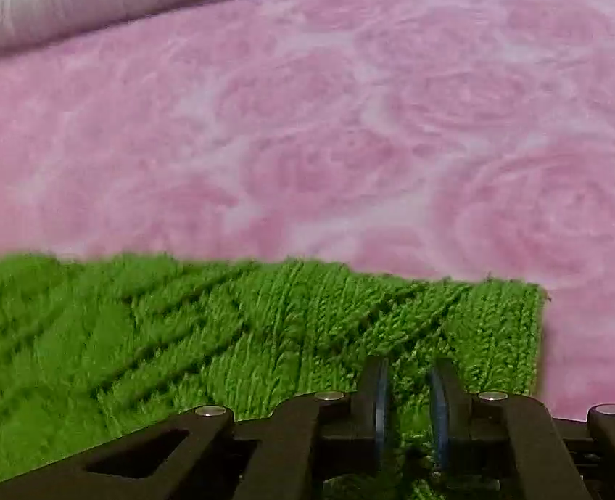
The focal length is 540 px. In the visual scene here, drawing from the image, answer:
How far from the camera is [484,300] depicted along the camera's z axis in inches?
5.51

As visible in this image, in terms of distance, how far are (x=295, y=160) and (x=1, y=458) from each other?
0.749 feet

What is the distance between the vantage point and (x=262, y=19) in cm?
56.3

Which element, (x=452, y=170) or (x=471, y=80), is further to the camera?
(x=471, y=80)

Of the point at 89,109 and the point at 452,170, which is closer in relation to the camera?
the point at 452,170

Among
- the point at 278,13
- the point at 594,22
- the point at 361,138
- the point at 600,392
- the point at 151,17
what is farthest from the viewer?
the point at 151,17

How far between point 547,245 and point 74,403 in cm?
18.6

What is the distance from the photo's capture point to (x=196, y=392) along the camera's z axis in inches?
5.59

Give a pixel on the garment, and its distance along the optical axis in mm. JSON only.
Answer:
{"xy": [121, 342], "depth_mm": 156}

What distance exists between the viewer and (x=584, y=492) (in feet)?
0.194

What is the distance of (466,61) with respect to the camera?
37.6 centimetres

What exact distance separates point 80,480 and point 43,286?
15.4cm

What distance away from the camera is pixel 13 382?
15.5cm

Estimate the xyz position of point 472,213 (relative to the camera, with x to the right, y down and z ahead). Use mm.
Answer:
(75, -17, 238)

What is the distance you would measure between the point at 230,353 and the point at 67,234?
8.38 inches

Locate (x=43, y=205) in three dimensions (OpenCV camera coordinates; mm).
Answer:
(-190, -30, 354)

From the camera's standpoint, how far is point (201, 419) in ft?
0.299

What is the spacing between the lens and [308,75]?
41.7 centimetres
